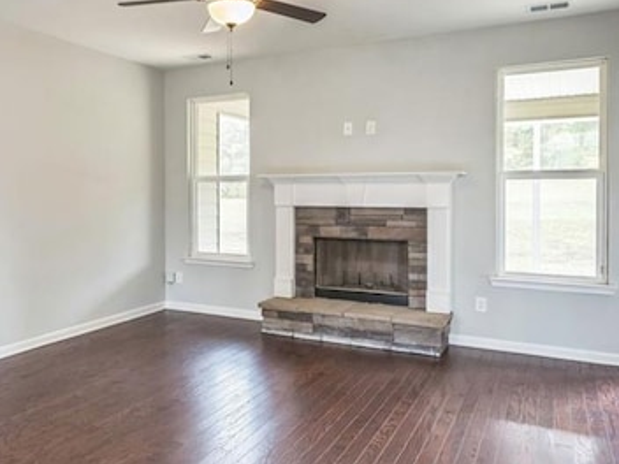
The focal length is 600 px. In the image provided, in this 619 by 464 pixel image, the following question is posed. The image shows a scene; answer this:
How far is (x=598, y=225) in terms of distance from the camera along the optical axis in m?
4.98

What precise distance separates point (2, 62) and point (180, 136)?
7.46 ft

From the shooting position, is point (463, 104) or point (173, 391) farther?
point (463, 104)

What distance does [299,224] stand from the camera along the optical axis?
5.82 metres

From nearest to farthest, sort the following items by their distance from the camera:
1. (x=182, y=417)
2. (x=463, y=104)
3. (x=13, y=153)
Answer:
(x=182, y=417) → (x=13, y=153) → (x=463, y=104)

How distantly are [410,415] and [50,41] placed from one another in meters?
3.98

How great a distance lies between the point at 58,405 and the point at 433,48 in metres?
4.08

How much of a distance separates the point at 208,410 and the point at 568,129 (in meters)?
3.52

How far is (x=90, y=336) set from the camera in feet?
17.1

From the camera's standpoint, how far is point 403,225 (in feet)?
17.9

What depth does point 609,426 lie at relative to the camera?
147 inches

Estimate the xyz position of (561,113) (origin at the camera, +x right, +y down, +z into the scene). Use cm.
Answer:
(195, -95, 504)

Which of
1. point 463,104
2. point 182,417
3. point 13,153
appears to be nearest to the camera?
point 182,417

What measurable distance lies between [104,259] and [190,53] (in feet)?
7.08

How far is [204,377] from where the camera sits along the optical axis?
13.9 ft

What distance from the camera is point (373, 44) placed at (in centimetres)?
545

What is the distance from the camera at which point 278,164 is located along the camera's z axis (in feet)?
19.4

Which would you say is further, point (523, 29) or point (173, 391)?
point (523, 29)

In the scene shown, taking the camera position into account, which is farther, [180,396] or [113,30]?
[113,30]

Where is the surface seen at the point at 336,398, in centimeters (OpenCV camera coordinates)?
(15, 104, 394)

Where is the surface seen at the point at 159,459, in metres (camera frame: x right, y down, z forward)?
(-0.74, 1.11, 2.95)

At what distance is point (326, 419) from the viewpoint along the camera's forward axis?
3.59 m

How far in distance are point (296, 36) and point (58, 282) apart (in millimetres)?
2986
